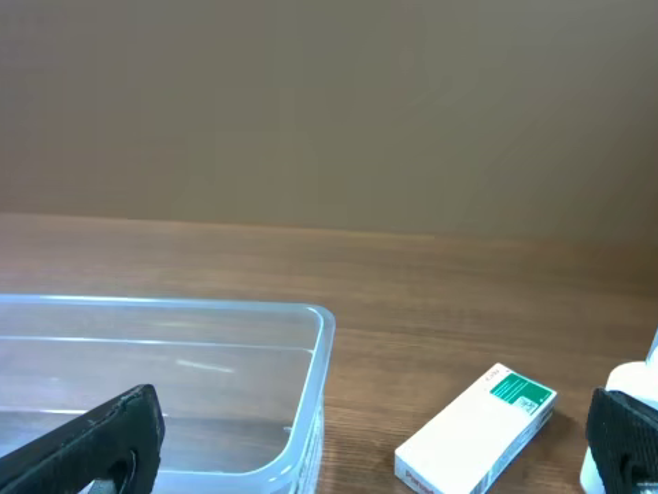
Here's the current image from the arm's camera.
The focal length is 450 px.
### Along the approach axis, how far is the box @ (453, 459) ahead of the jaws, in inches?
5 in

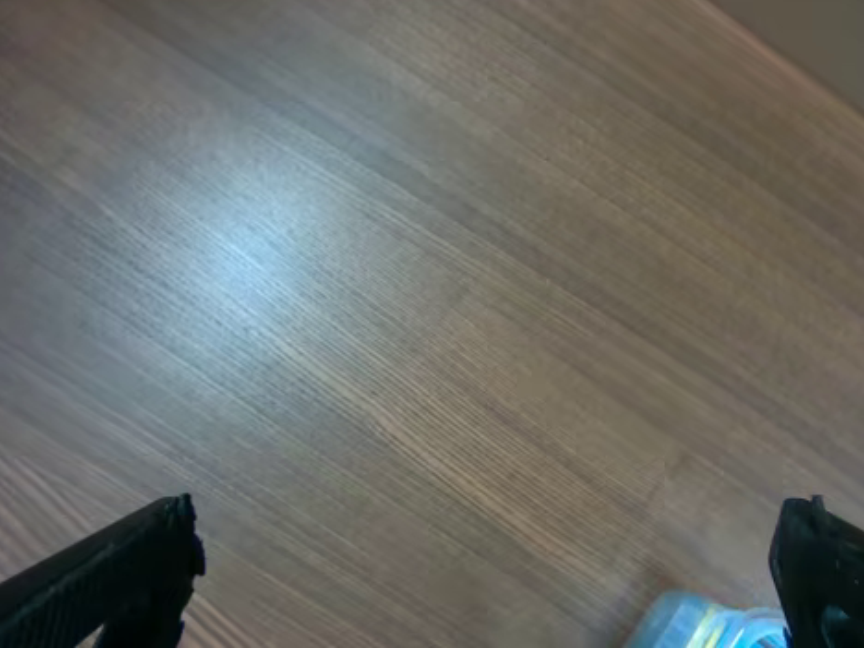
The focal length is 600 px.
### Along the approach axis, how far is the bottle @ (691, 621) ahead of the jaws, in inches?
6 in

